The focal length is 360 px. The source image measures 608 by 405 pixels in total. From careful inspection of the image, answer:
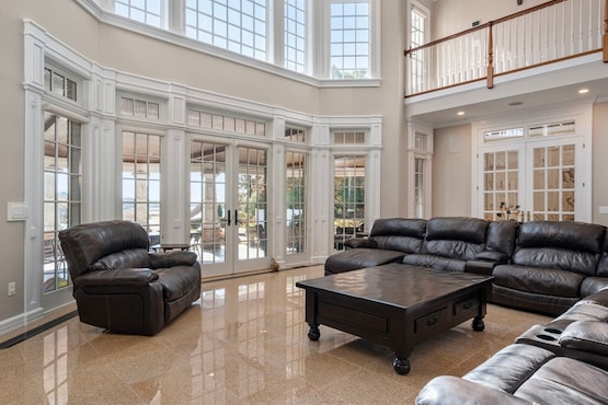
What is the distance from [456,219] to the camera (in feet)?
16.9

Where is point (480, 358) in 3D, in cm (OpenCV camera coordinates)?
(138, 122, 283)

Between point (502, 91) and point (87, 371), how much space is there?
6.39m

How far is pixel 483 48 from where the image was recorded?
21.9 feet

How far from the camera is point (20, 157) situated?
11.4 ft

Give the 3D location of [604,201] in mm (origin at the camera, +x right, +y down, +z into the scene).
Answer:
(4835, -7, 5845)

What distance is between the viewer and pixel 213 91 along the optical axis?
18.4ft

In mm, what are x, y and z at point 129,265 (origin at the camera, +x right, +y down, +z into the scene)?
(-1843, 668, 3843)

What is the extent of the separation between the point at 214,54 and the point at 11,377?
186 inches

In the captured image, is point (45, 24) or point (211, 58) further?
point (211, 58)

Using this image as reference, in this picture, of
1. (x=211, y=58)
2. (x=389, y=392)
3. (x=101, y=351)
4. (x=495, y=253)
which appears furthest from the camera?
(x=211, y=58)

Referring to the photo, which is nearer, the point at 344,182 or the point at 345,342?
the point at 345,342

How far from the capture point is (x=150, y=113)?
5.11 m

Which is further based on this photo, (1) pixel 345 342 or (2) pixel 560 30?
(2) pixel 560 30

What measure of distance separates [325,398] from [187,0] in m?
5.64

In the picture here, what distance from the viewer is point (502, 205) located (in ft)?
21.9

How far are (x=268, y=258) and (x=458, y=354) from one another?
3.89 metres

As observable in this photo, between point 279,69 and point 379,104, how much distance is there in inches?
78.6

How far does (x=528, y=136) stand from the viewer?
6.62 m

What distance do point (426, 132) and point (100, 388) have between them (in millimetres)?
7063

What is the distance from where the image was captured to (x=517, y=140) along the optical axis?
673 centimetres

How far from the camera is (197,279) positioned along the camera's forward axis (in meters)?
4.13

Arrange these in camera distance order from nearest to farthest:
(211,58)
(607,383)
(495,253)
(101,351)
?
(607,383) < (101,351) < (495,253) < (211,58)
